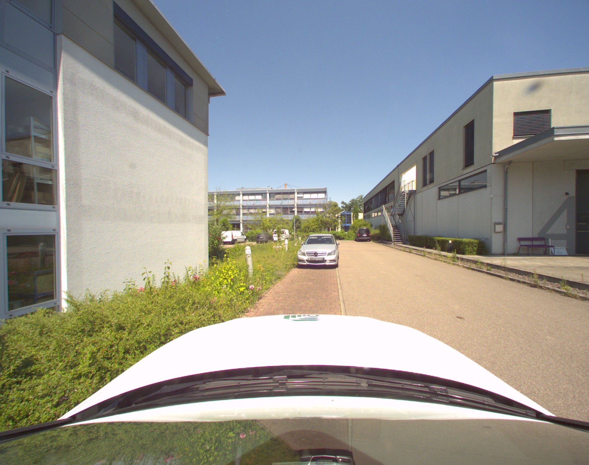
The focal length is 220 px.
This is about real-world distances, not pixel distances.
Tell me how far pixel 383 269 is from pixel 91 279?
30.6 ft

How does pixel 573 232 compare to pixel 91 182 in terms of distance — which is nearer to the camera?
pixel 91 182

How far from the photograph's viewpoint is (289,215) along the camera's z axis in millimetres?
46551

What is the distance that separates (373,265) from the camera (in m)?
9.83

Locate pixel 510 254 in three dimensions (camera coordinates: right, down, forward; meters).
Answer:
(10.88, 1.17, 11.35)

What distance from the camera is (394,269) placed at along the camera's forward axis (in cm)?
885

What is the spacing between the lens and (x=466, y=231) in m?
13.7

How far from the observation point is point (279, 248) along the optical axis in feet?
39.1

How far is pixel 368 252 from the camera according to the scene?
1589 centimetres

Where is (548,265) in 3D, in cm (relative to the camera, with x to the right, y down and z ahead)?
(942, 127, 830)

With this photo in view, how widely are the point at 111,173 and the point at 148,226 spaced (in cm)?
195

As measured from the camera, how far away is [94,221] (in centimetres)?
593

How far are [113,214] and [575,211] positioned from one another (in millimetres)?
19934

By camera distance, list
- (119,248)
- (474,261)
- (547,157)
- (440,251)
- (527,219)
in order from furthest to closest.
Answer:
(440,251) → (527,219) → (547,157) → (474,261) → (119,248)

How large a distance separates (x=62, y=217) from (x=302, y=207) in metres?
41.7

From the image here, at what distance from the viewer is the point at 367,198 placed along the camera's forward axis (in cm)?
5076

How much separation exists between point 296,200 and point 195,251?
36.7m

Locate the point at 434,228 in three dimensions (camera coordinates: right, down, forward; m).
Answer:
(11.05, -0.26, 17.93)

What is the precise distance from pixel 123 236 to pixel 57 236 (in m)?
1.39

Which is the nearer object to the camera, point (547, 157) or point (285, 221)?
point (547, 157)

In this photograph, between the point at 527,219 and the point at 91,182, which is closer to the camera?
the point at 91,182

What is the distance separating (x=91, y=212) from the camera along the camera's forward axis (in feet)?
19.2

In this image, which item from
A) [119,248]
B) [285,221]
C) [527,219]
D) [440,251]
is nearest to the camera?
[119,248]
